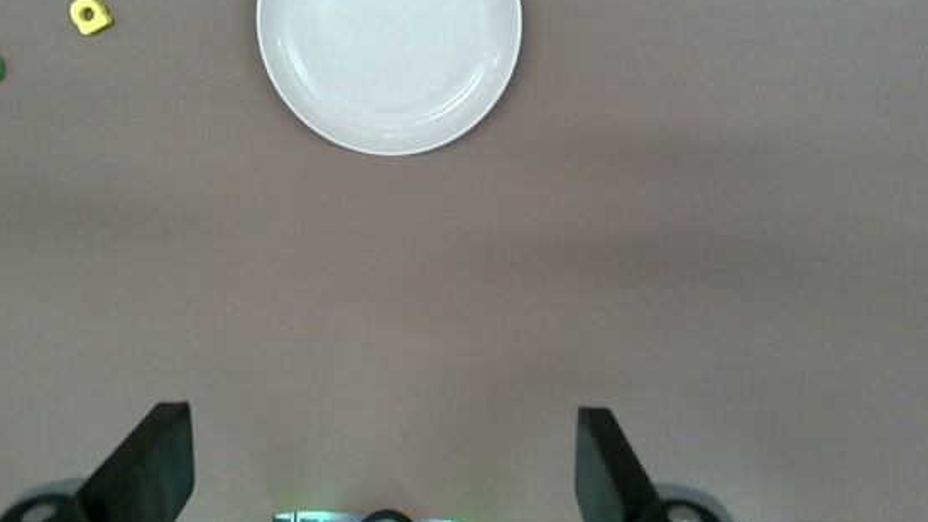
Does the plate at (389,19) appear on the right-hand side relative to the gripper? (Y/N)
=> N
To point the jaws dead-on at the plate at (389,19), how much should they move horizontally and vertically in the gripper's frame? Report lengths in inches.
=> 0.8 to the left and 5.7 up
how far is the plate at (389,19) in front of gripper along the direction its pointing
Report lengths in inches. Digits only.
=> 14.3
